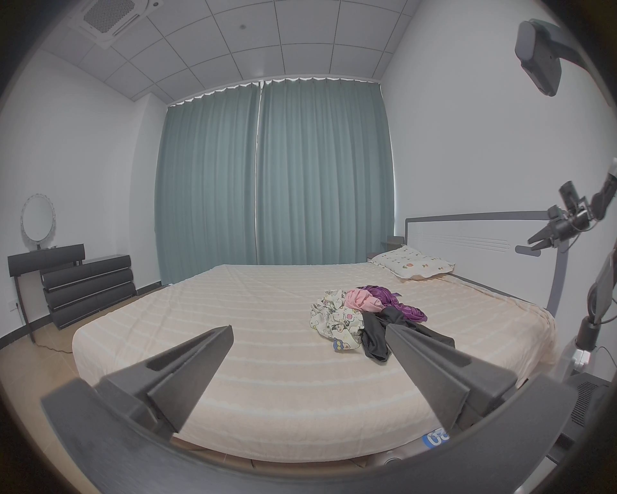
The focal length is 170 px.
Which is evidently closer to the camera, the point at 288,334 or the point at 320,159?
the point at 288,334

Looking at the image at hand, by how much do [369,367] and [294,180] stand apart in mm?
1879

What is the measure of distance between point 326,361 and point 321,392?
0.344 feet

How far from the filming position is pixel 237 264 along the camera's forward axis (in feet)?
6.464

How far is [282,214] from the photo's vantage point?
1.911m

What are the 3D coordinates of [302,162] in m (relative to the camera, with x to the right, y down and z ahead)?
(-0.055, -0.994, 1.844)

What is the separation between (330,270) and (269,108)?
2131 mm

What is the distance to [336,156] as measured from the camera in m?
1.836

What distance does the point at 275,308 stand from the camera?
724mm

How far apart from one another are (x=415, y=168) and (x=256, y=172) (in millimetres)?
1749

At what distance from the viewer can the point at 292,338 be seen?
1.661 ft

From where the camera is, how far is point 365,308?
0.574m

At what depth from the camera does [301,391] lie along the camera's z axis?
301mm

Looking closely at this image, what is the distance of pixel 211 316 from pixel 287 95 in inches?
101.13

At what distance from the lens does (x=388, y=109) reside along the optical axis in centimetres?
166.0

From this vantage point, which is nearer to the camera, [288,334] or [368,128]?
[288,334]

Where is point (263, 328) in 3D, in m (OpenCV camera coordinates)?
(-0.158, 0.297, 0.558)

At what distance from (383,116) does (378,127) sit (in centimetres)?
21.3

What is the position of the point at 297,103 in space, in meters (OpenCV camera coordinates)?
(-0.135, -1.860, 1.752)

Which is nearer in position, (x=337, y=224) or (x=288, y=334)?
(x=288, y=334)

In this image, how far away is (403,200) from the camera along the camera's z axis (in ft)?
5.496
